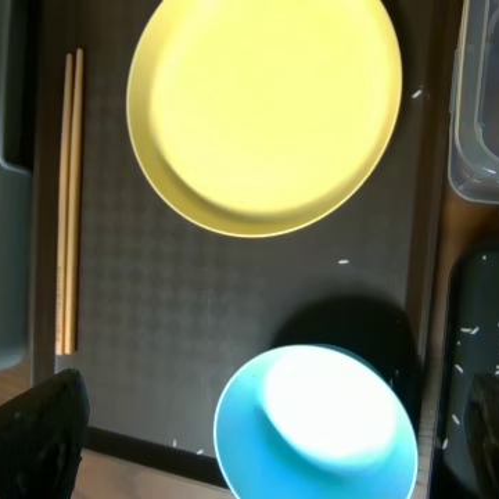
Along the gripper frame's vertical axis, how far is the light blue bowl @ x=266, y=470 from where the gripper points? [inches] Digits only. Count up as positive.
-6.9
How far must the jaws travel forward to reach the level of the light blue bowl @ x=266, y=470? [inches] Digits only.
5.0
